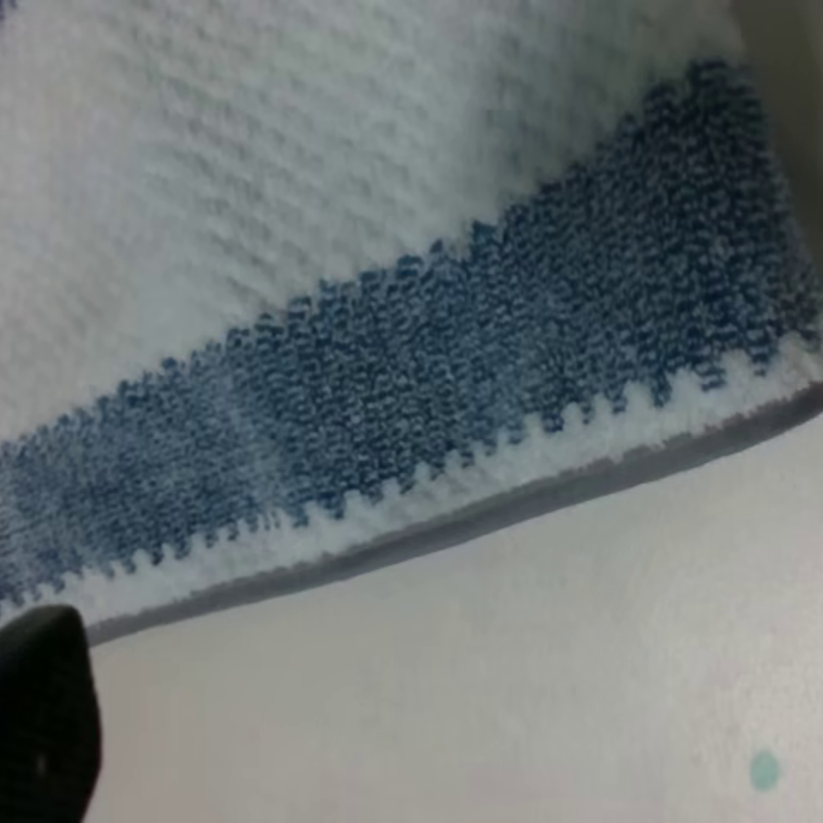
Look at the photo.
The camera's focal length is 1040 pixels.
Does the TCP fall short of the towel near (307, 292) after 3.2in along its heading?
Yep.
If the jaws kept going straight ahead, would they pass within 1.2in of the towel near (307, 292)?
Nope.
